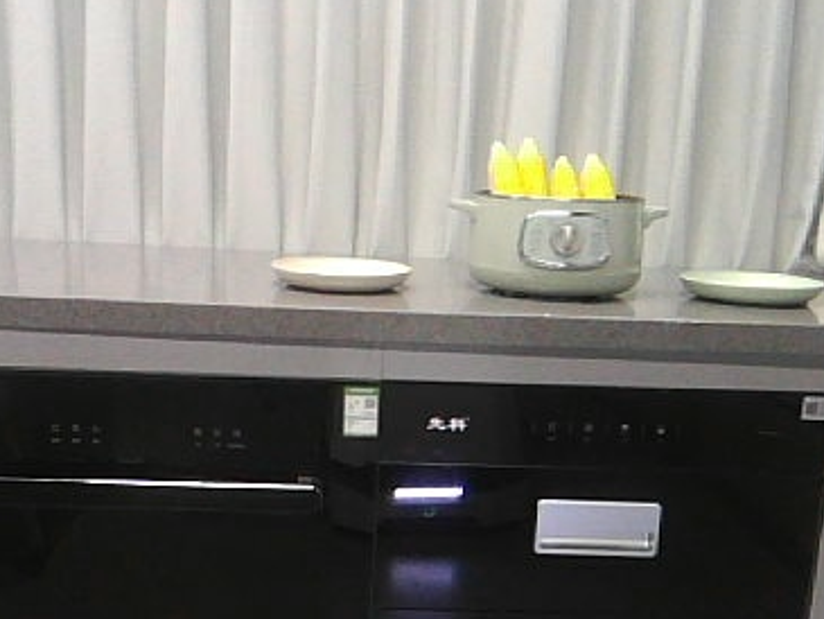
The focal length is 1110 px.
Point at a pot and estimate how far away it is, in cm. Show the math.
Position in the image: (554, 247)
Edge pixels: (470, 244), (639, 246)
Size in the image = sqrt((639 - 470)^2 + (246 - 244)^2) = 169 px
Real size: about 22.8 cm
Distance = focal length * real size / size in the image = 1110 * 22.8 / 169 = 149.8 cm
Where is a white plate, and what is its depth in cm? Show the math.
Position in the image: (317, 274)
Edge pixels: (273, 270), (404, 278)
Size in the image = sqrt((404 - 273)^2 + (278 - 270)^2) = 131 px
Real size: about 17.6 cm
Distance = focal length * real size / size in the image = 1110 * 17.6 / 131 = 149.1 cm
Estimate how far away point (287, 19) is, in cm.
189.2
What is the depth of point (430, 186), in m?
1.964
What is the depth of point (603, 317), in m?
1.383
